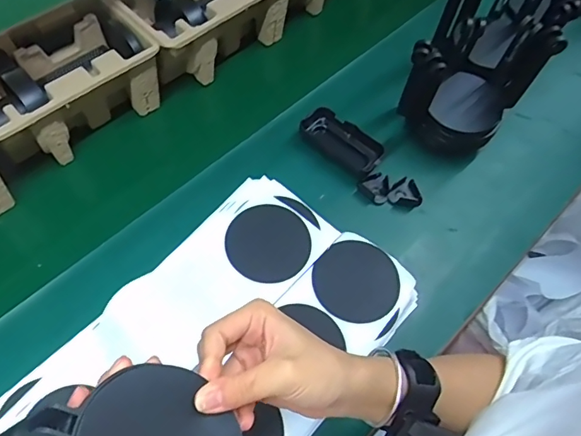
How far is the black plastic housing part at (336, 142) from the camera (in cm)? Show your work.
Endpoints: (303, 119), (374, 167)
Physical size: about 11.0 cm
Apparent size = sqrt((374 - 303)^2 + (167 - 119)^2) = 86 px
Focal length: about 480 px
Distance = focal length * physical size / apparent size = 480 * 11.0 / 86 = 61.4 cm
